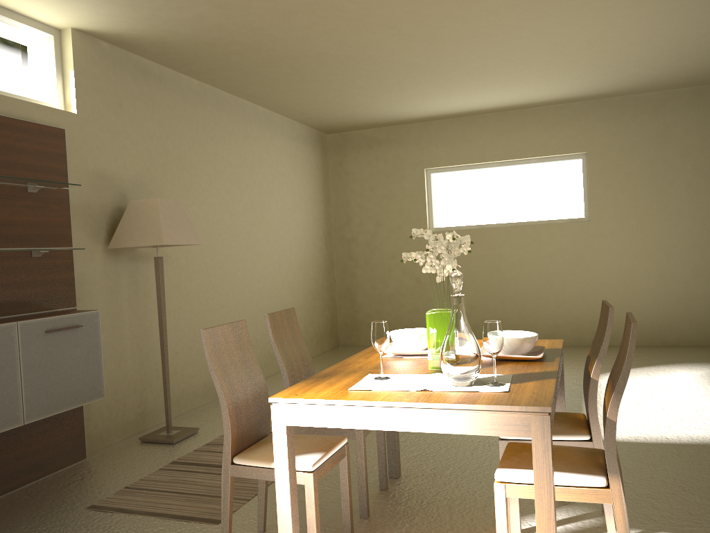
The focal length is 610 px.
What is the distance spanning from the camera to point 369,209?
27.8 ft

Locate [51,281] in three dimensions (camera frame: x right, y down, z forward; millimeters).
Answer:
(-1977, 97, 4007)

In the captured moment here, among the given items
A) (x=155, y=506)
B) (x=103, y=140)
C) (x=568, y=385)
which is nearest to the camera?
(x=155, y=506)

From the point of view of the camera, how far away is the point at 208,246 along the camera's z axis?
578cm

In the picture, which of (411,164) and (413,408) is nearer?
(413,408)

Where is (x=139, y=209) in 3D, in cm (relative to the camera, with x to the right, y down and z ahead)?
(-157, -42, 447)

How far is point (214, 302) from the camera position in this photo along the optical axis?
5832mm

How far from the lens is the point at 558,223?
25.0 ft

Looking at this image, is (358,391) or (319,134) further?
(319,134)

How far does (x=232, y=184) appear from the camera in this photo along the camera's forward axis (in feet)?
20.4

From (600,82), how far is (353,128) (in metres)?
3.15

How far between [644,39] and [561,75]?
41.8 inches

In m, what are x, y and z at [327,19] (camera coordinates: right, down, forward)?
(-0.20, -1.78, 4.42)

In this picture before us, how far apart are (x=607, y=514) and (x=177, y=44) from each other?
14.0 ft

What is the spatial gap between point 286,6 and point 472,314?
4.98m

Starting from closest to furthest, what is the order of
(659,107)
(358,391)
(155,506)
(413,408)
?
1. (413,408)
2. (358,391)
3. (155,506)
4. (659,107)

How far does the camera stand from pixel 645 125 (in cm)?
725

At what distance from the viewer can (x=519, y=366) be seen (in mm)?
2593

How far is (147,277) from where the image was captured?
4948 millimetres

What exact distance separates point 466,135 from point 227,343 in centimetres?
595

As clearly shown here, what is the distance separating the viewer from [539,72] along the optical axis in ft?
20.1

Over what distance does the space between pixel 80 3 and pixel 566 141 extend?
5675 mm

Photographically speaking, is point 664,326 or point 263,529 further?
point 664,326
